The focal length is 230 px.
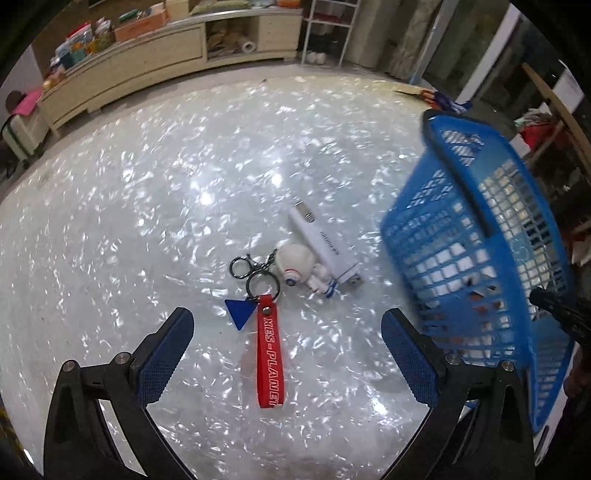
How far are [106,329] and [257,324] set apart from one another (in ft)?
0.54

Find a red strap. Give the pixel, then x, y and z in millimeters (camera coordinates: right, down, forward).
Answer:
[270,355], at (-16, 84, 159)

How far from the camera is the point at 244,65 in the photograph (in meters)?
1.19

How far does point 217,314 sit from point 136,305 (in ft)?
0.28

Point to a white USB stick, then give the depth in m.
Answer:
(325, 244), 0.210 m

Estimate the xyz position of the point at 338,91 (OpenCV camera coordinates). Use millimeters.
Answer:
(89, -290, 351)

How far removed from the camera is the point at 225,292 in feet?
0.65

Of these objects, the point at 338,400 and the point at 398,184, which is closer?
the point at 338,400

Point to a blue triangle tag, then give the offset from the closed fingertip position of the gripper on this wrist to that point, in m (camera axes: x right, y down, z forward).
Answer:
(240, 310), offset (-0.044, 0.022, 0.058)

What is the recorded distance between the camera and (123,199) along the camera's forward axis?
0.22m

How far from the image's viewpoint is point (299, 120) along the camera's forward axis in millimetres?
297

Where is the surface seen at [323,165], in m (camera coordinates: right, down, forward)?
(0.041, -0.099, 0.268)

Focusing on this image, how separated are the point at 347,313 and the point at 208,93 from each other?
39.5cm

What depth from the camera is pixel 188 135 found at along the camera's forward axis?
0.26 metres

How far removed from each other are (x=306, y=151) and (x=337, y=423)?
31.0 cm

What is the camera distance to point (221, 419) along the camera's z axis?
0.15m

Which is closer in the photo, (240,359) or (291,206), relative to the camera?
(240,359)

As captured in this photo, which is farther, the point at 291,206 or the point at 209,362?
the point at 291,206

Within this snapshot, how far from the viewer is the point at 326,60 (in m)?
1.31

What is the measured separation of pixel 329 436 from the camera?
15.4cm
